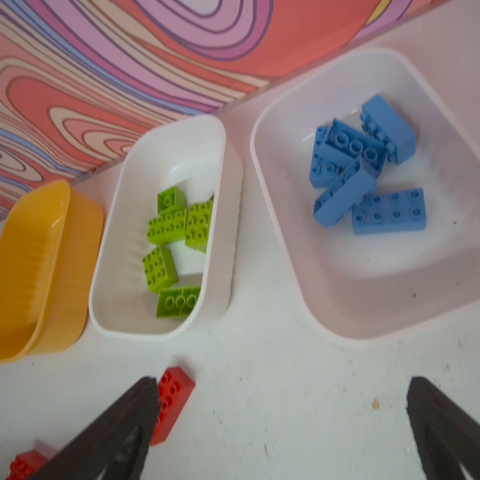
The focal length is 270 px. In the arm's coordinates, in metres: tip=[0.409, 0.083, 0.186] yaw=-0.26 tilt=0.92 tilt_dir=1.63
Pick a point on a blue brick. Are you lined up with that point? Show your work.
Blue brick: at (389, 212)
Where the gripper would land if lowered vertically: (351, 369)
Gap right in the image ≈ 0.051 m
Gap up in the image ≈ 0.125 m
Image right, in the arm's axes = (cos(yaw), sin(yaw)) = (cos(-0.26), sin(-0.26)) = (0.966, -0.257)
Image up, in the arm's axes = (-sin(yaw), cos(yaw)) = (0.257, 0.966)
Move = gap right × image right + gap up × image up = 0.051 × (0.966, -0.257) + 0.125 × (0.257, 0.966) = (0.081, 0.108) m
Target = tip + move = (0.409, 0.083) + (0.081, 0.108) = (0.490, 0.191) m
Length of the move = √(0.081² + 0.108²) = 0.135 m
Lined up (within 0.02 m)? 0.135 ≥ 0.02, so no
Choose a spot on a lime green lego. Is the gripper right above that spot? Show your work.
Lime green lego: at (199, 212)
Where the gripper would land if lowered vertically: (351, 369)
Gap right in the image ≈ -0.146 m
Gap up in the image ≈ 0.155 m
Image right, in the arm's axes = (cos(yaw), sin(yaw)) = (cos(-0.26), sin(-0.26)) = (0.966, -0.257)
Image up, in the arm's axes = (-sin(yaw), cos(yaw)) = (0.257, 0.966)
Move = gap right × image right + gap up × image up = -0.146 × (0.966, -0.257) + 0.155 × (0.257, 0.966) = (-0.101, 0.187) m
Target = tip + move = (0.409, 0.083) + (-0.101, 0.187) = (0.308, 0.270) m
Length of the move = √((-0.101)² + 0.187²) = 0.213 m
Lined up (within 0.02 m)? 0.213 ≥ 0.02, so no
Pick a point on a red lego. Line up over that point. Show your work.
Red lego: at (175, 385)
Where the gripper would land if lowered vertically: (351, 369)
Gap right in the image ≈ -0.179 m
Gap up in the image ≈ -0.013 m
Image right, in the arm's axes = (cos(yaw), sin(yaw)) = (cos(-0.26), sin(-0.26)) = (0.966, -0.257)
Image up, in the arm's axes = (-sin(yaw), cos(yaw)) = (0.257, 0.966)
Move = gap right × image right + gap up × image up = -0.179 × (0.966, -0.257) + (-0.013) × (0.257, 0.966) = (-0.176, 0.033) m
Target = tip + move = (0.409, 0.083) + (-0.176, 0.033) = (0.233, 0.116) m
Length of the move = √((-0.176)² + 0.033²) = 0.179 m
Lined up already (within 0.02 m)? 0.179 ≥ 0.02, so no
